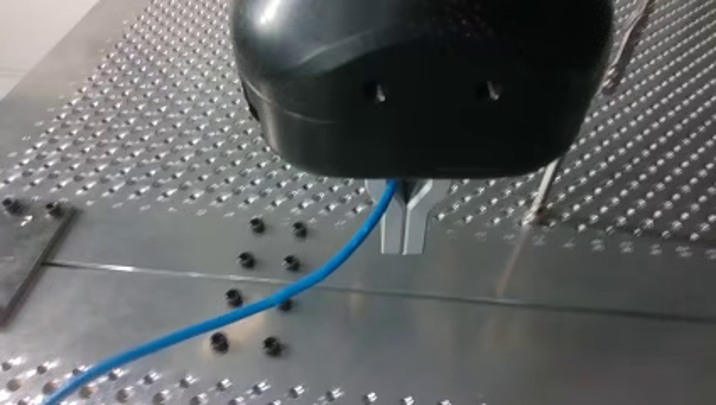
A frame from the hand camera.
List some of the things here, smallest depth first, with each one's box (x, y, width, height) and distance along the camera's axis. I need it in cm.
- black screw: [209, 332, 21, 21], 29.3 cm
- black screw: [263, 336, 21, 20], 29.7 cm
- metal plate: [0, 268, 716, 137], 29.8 cm
- black screw: [225, 289, 18, 18], 31.8 cm
- black screw: [284, 255, 17, 17], 33.2 cm
- black screw: [238, 251, 17, 17], 33.2 cm
- metal plate: [0, 197, 73, 127], 34.4 cm
- black screw: [2, 197, 18, 17], 35.1 cm
- black screw: [46, 202, 16, 16], 35.1 cm
- black screw: [292, 221, 15, 17], 35.7 cm
- thin metal rod: [525, 157, 39, 67], 36.7 cm

